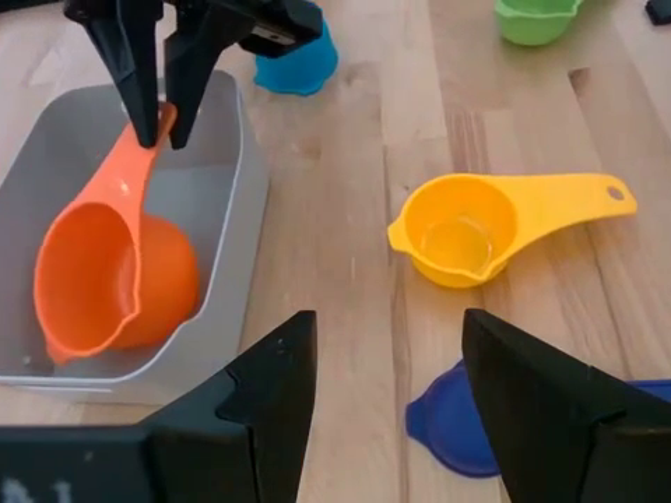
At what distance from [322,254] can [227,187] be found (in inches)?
3.84

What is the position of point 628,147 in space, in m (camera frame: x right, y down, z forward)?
(0.190, -0.068, 0.286)

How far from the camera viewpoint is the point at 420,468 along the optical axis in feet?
0.713

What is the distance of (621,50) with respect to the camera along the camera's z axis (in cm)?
33.0

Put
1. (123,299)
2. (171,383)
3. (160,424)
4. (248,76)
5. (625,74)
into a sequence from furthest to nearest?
1. (248,76)
2. (625,74)
3. (123,299)
4. (171,383)
5. (160,424)

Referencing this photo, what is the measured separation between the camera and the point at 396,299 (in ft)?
0.872

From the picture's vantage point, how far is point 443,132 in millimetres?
324

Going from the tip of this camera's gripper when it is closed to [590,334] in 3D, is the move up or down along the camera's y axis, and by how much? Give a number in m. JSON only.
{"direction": "down", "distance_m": 0.023}

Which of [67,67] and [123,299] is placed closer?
[123,299]

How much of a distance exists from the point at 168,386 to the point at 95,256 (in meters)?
0.088

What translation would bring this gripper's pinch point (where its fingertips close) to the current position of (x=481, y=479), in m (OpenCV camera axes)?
(0.056, 0.088, 0.100)

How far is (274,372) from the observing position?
0.073m

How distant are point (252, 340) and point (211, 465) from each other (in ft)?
0.755

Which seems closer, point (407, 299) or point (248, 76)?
point (407, 299)

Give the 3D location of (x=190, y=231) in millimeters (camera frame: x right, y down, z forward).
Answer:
(-102, -14, 324)

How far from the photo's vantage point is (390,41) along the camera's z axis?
0.390 metres

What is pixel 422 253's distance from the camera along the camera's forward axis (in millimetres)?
268

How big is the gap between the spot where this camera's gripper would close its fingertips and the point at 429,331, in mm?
150

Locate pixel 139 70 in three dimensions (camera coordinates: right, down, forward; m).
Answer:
(-0.094, -0.086, 0.218)

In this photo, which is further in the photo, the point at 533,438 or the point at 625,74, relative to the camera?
the point at 625,74

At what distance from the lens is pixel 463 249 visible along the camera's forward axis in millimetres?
270

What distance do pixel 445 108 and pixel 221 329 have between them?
0.225m

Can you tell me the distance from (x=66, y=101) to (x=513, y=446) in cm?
33.6

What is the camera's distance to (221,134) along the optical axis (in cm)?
32.4

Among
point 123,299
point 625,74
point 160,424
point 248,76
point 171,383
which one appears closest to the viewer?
point 160,424

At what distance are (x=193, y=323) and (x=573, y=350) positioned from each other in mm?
192

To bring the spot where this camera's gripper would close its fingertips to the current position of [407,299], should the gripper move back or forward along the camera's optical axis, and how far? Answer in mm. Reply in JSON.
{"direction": "forward", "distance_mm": 155}
